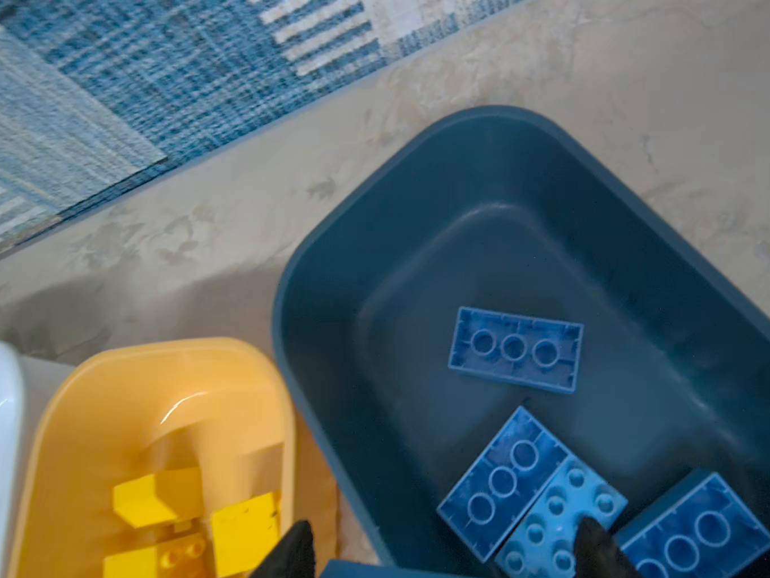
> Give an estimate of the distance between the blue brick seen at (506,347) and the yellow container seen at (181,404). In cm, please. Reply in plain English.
~22.2 cm
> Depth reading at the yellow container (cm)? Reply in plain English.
It's about 26.0 cm away.
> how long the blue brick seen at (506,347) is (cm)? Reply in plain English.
About 6.5 cm, I think.
